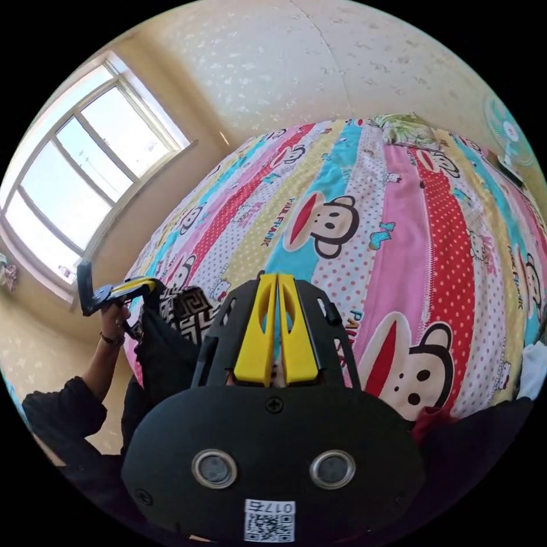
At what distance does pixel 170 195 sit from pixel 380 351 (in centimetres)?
163.6

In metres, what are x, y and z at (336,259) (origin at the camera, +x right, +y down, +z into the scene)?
(0.123, -0.029, 0.303)

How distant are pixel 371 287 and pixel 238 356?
10.27 inches

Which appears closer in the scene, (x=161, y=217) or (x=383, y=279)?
(x=383, y=279)

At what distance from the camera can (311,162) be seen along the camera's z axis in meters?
0.515

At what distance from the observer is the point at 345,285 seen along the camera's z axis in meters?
0.271

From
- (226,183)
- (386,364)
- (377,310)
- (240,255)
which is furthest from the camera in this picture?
(226,183)

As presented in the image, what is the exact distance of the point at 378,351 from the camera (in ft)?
0.633

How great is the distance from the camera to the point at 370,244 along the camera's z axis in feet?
0.933

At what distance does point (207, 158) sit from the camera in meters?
1.275

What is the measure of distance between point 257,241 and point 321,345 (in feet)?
1.201

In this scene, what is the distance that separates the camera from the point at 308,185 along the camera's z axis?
442 mm

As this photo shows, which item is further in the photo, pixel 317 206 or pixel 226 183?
pixel 226 183

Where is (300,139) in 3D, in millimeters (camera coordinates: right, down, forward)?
(144, -732, 703)

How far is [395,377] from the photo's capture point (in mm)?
161

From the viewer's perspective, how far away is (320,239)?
0.338 meters

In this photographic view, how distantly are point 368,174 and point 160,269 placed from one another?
83.2cm

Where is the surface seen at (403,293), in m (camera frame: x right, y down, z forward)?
(0.214, 0.030, 0.213)

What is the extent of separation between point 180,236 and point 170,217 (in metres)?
0.340

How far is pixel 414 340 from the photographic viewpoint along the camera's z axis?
0.171 metres

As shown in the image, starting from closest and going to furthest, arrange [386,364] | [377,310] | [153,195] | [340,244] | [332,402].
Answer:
1. [332,402]
2. [386,364]
3. [377,310]
4. [340,244]
5. [153,195]

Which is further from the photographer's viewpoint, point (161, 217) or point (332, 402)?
point (161, 217)

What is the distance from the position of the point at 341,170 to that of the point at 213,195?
1.936 ft
